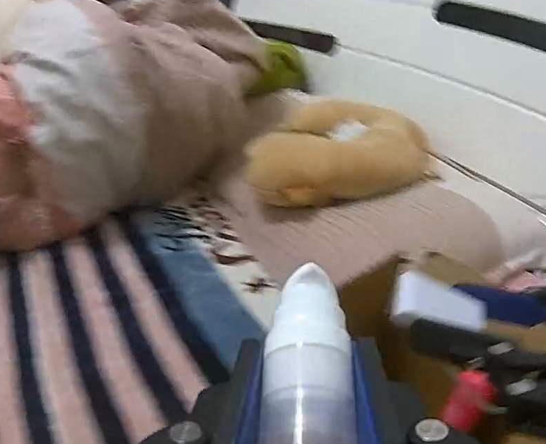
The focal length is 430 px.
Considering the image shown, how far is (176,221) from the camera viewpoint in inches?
28.18

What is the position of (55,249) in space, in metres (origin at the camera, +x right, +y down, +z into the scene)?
(-0.342, 0.040, 0.609)

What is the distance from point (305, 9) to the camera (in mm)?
1111

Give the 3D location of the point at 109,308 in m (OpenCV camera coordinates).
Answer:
(-0.211, 0.108, 0.512)

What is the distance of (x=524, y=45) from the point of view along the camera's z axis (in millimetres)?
628

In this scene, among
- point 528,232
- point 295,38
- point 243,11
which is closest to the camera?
point 528,232

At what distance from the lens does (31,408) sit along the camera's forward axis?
1.169 ft

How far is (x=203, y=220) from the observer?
0.716 metres

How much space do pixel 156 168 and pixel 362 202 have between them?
33.0cm

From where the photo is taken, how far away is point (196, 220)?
0.716 meters

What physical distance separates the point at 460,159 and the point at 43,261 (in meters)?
0.764

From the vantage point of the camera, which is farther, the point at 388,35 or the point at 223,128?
the point at 388,35

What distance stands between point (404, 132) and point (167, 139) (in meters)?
0.400

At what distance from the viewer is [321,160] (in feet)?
1.964

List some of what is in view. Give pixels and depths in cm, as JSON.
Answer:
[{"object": "box", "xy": [421, 375], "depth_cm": 35.7}, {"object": "white pump bottle", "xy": [307, 368], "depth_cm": 10.1}, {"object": "tan plush toy", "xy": [338, 151], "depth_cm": 61.4}, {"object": "white headboard", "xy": [517, 61], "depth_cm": 64.5}, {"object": "charger", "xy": [434, 300], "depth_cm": 19.8}]

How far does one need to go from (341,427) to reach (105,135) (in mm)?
553

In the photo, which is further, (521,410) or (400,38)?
(400,38)

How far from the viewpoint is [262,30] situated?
129.4 cm
